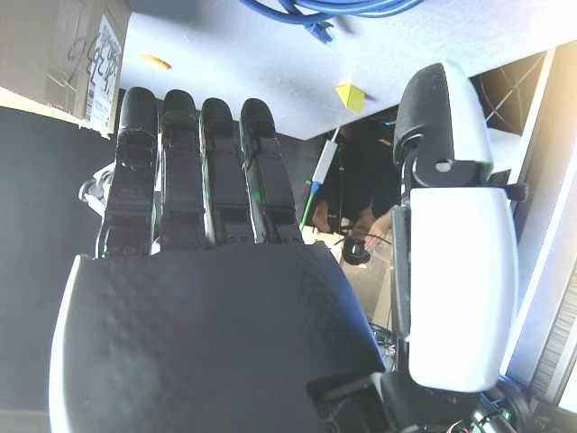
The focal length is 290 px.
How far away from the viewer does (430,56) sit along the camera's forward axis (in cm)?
28.3
